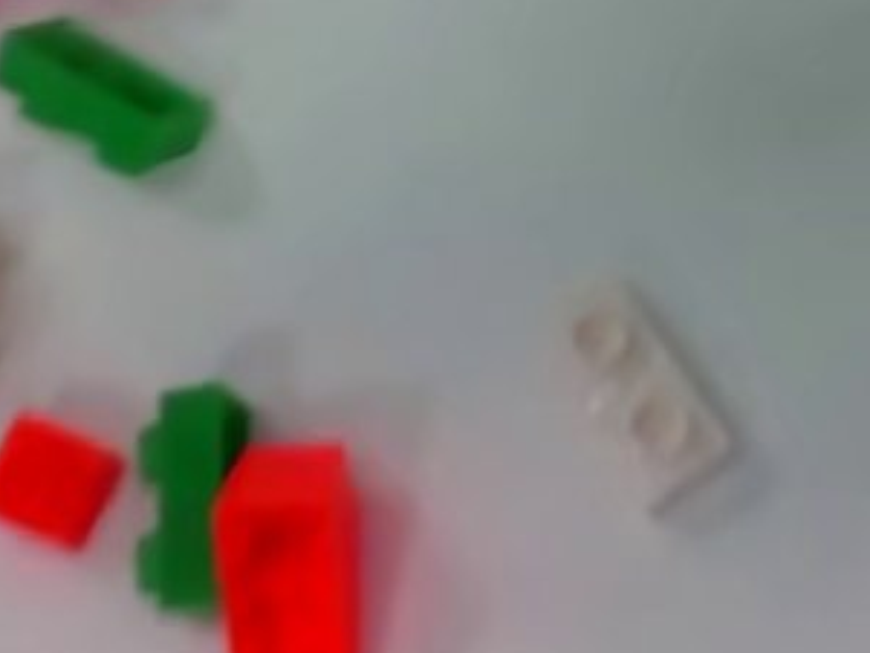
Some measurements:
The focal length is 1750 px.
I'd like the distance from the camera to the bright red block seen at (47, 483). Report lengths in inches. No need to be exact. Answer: Around 10 in
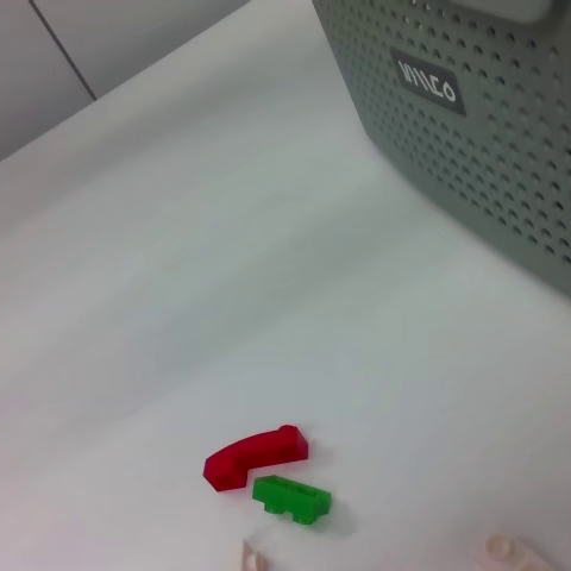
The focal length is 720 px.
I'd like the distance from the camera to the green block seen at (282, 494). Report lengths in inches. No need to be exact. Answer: Around 12 in
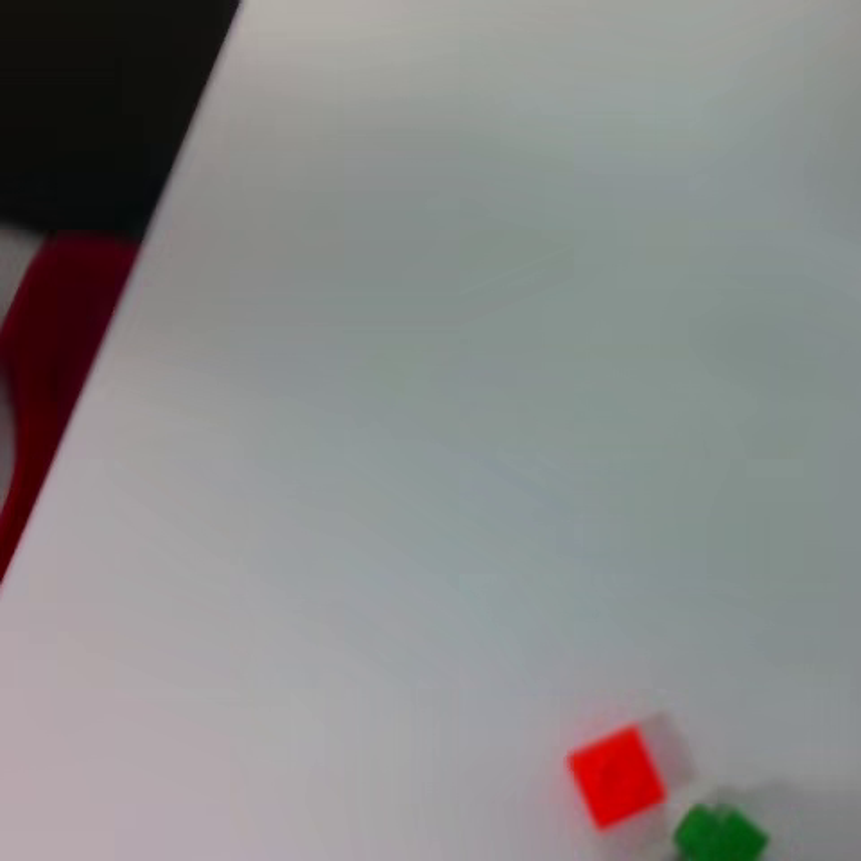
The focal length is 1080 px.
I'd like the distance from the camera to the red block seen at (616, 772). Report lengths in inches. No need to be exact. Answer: Around 9 in
